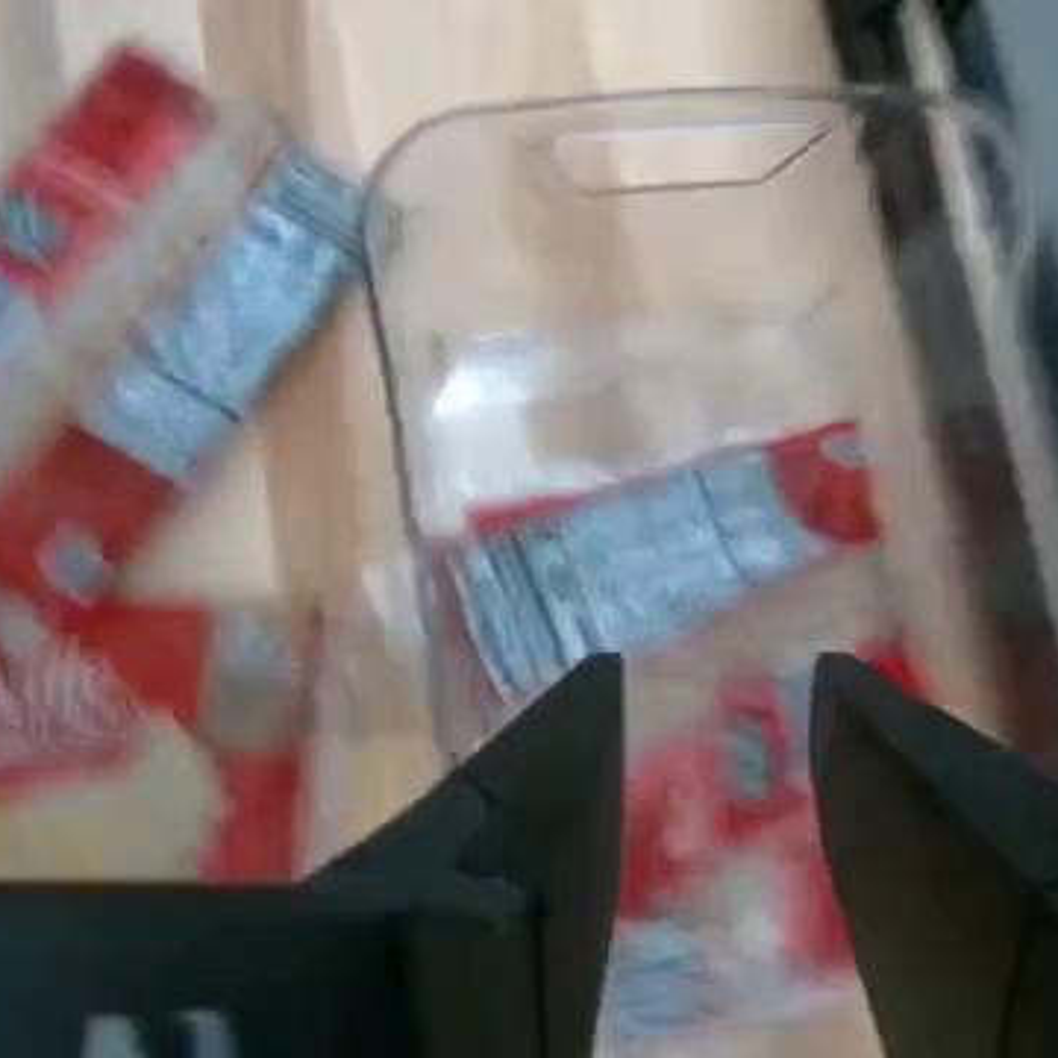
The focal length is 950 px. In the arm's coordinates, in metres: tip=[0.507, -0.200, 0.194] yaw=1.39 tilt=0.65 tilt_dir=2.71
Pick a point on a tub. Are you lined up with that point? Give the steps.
Tub: pixel (595, 133)
Going straight down, the gripper lands at: (545, 756)
Error right in the picture ~ 0.012 m
Error up in the picture ~ 0.214 m
Picture right, in the arm's axes = (cos(yaw), sin(yaw)) = (cos(1.39), sin(1.39)) = (0.180, 0.984)
Picture up, in the arm's axes = (-sin(yaw), cos(yaw)) = (-0.984, 0.180)
Move = error right * picture right + error up * picture up = 0.012 * (0.180, 0.984) + 0.214 * (-0.984, 0.180) = (-0.208, 0.050) m
Target = tip + move = (0.507, -0.200) + (-0.208, 0.050) = (0.299, -0.150) m
Length of the move = sqrt((-0.208)**2 + 0.050**2) = 0.214 m
Lined up (within 0.02 m)? 0.214 >= 0.02, so no
